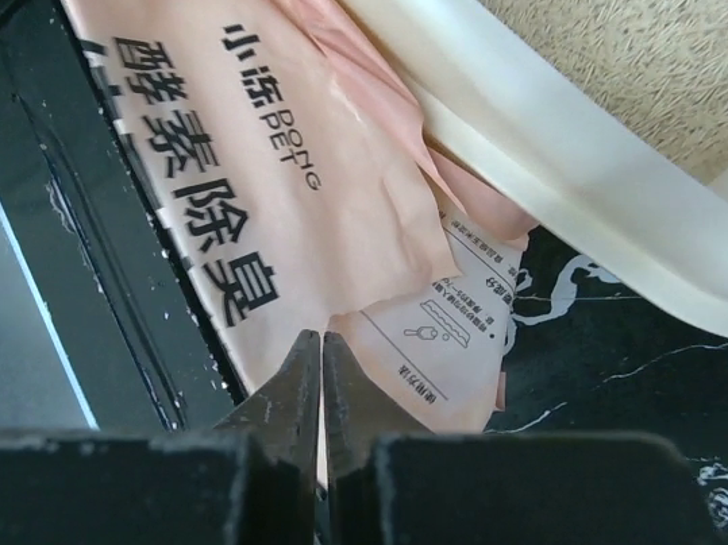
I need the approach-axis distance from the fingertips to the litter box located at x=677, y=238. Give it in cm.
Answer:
4.0
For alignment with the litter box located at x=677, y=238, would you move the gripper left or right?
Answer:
right
